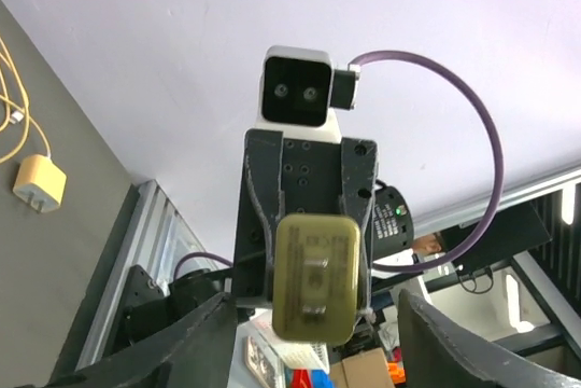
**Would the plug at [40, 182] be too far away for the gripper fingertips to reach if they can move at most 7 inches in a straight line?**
Yep

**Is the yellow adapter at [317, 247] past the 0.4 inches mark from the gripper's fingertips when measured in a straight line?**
Yep

